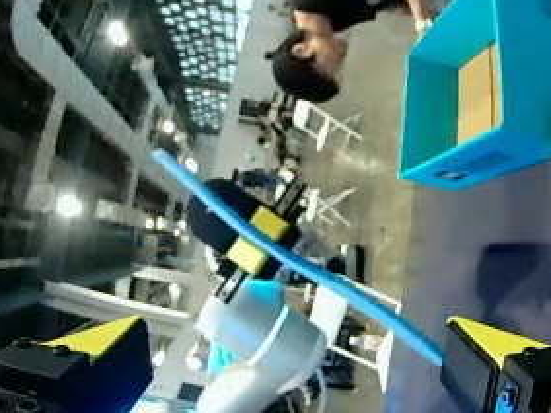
Operator: Work out which of the surface at column 372, row 189 and the surface at column 63, row 80 is closer to the camera.
Robot: surface at column 372, row 189
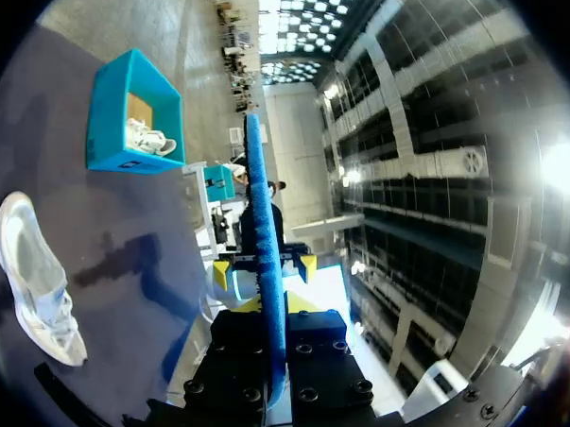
Operator: Work out which of the surface at column 405, row 274 and the surface at column 206, row 291 is closer to the camera.
Robot: surface at column 206, row 291
